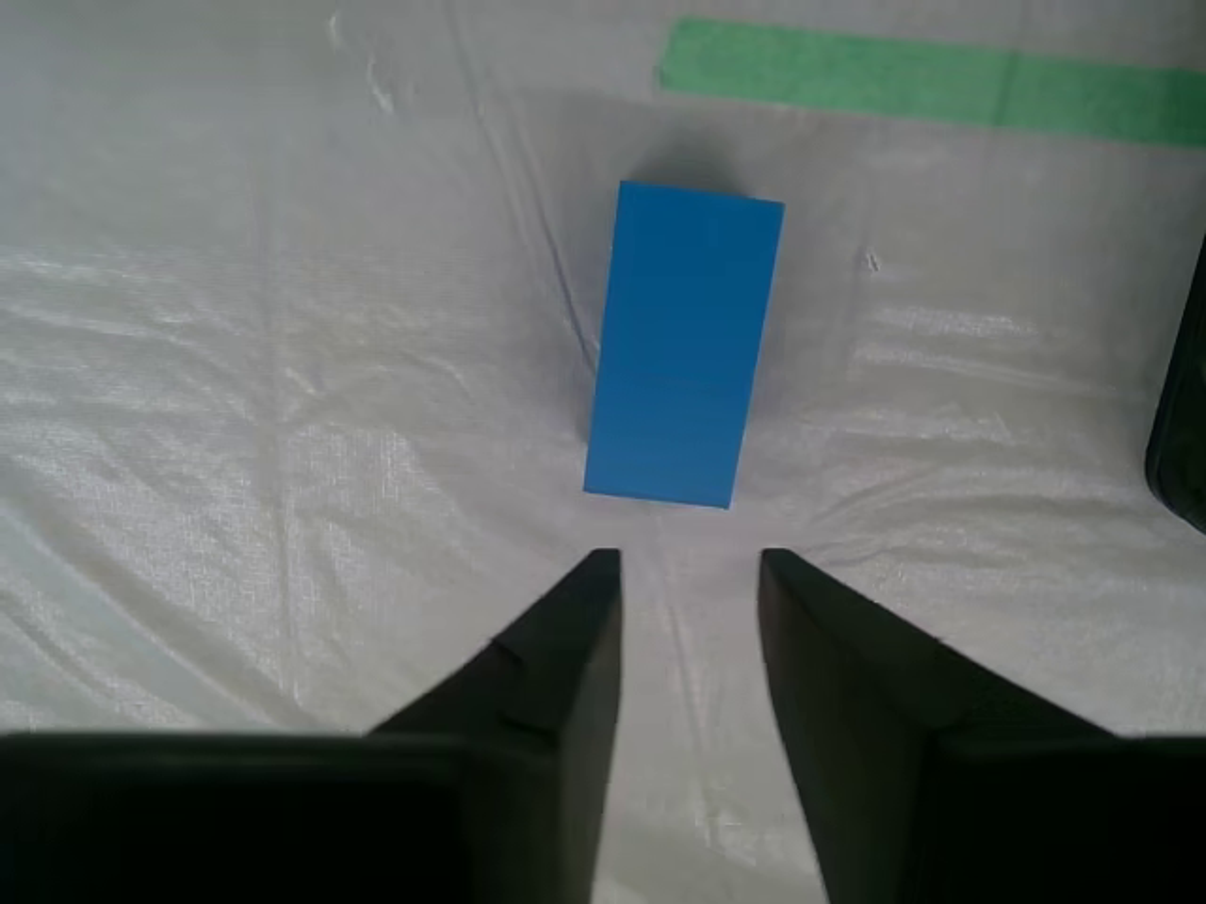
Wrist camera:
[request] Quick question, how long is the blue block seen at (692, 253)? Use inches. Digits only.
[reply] 3.1
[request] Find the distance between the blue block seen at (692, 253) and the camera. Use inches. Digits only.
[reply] 7.1
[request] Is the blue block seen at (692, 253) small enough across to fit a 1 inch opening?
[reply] no
